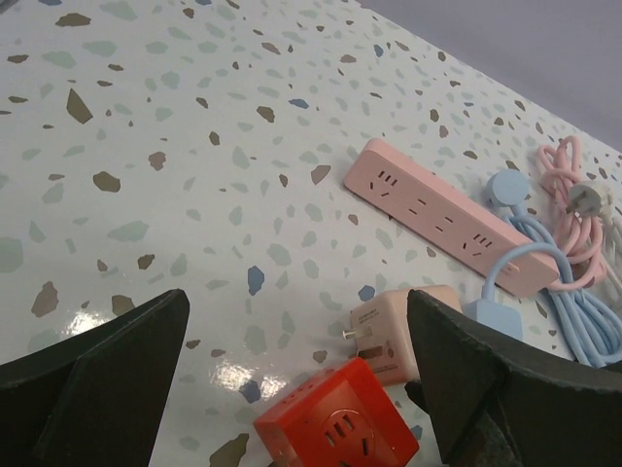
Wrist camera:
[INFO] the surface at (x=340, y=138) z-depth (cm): 36
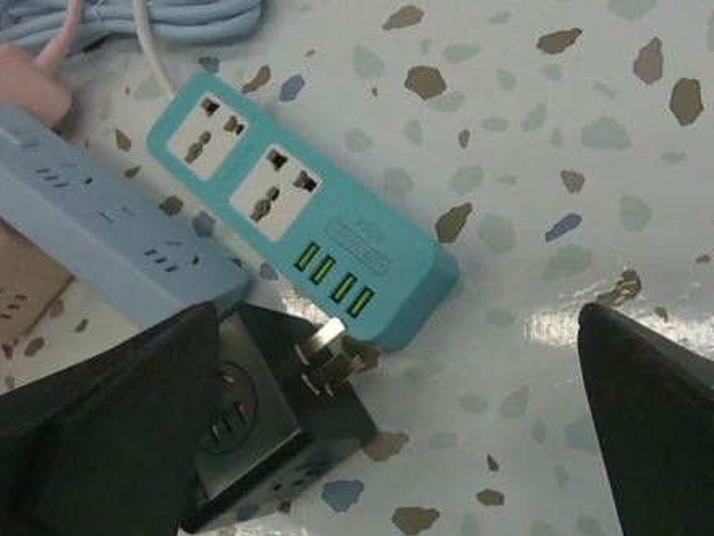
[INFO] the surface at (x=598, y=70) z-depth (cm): 26
